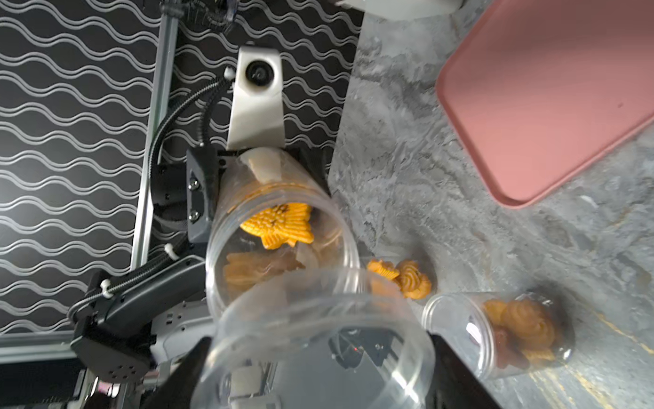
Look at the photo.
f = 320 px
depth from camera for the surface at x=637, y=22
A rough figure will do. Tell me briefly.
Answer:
It's roughly 26 centimetres from the lens.
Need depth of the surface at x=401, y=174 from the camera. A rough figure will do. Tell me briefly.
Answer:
That's 52 centimetres.
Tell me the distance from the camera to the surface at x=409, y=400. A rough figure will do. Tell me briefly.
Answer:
The depth is 9 centimetres.
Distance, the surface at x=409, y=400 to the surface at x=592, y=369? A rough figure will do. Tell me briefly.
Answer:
Somewhere around 29 centimetres.
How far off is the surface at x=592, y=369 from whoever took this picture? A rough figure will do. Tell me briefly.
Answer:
28 centimetres or so.
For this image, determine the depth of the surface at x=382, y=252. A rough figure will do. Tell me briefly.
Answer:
Depth: 56 centimetres.
